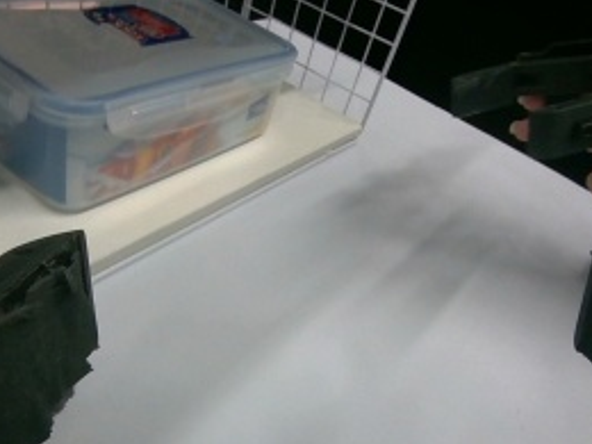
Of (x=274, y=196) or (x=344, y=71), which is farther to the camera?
(x=344, y=71)

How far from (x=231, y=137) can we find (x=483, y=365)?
0.699 ft

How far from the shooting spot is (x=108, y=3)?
30.3cm

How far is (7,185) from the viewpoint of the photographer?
0.845ft

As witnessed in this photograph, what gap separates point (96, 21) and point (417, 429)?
27.5cm

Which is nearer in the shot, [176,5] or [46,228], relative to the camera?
[46,228]

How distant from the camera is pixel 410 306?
11.81 inches

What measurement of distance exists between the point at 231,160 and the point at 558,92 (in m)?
0.209

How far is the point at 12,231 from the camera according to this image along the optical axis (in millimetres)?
235

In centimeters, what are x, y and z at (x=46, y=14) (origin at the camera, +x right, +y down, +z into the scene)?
(-13.5, -11.2, 26.7)

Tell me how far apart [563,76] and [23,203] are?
31.1 centimetres

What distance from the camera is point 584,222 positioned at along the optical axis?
18.17 inches

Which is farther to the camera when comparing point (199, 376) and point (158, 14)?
point (158, 14)

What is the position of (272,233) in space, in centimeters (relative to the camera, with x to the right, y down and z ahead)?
(-1.5, 0.7, 31.5)

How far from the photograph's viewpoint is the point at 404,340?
0.277 m

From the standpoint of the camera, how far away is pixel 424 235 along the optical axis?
365mm

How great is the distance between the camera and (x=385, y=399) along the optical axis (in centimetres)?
24.1
